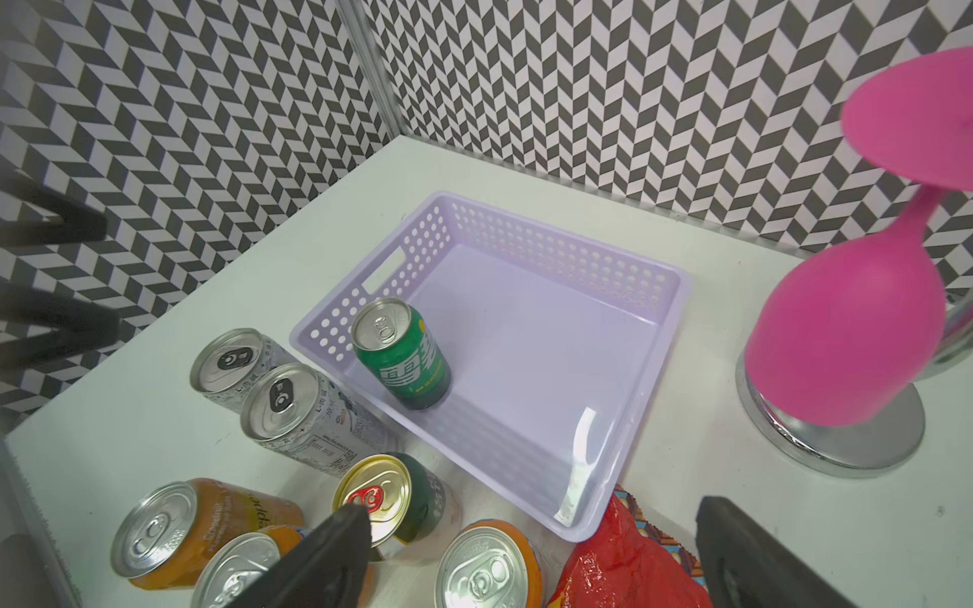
Suppose the dark can near (410, 503) gets towed away from the orange can near (180, 524). Which side of the dark can near (410, 503) is at the front, right or left?
Answer:
Right
If the photo were rotated a quarter turn clockwise, would the orange can near (180, 524) end up nearer the bottom or top?
Answer:
Top
If this image were rotated 180 degrees, which side of the green can near (397, 349) would the gripper be on, left or right?
Answer:
Left
